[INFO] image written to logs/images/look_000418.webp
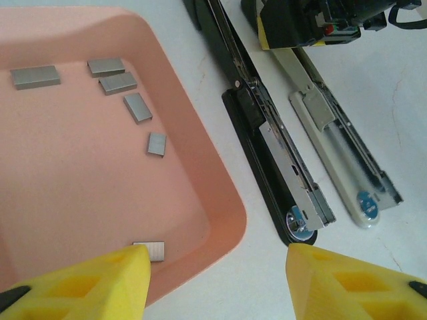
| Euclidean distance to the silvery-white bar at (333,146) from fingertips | 19.7 cm |
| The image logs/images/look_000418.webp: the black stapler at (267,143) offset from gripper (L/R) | right: 4.1 cm |
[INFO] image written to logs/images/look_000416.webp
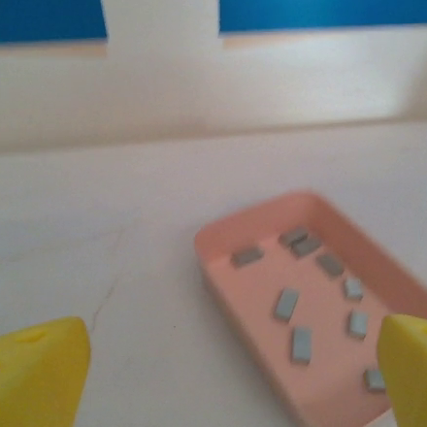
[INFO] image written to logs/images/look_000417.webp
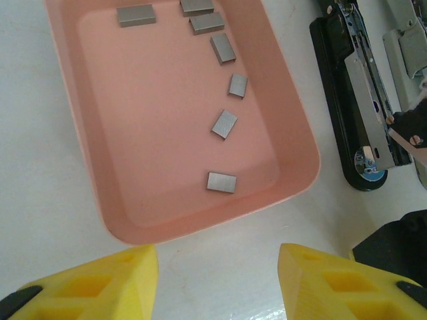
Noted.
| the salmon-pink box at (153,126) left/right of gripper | left |
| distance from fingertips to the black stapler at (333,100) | 17.6 cm |
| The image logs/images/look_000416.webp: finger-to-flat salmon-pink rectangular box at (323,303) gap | 23.6 cm |
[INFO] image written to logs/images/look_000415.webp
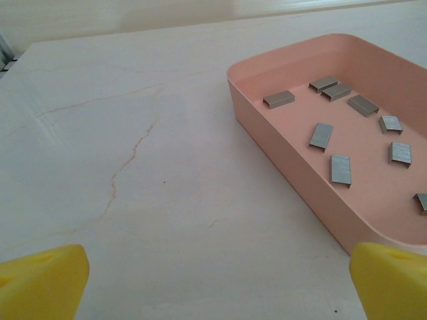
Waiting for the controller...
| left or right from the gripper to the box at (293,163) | right |
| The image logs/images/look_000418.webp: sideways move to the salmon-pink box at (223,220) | right: 0.4 cm |
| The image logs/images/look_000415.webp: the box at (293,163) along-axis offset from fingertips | 7.7 cm |
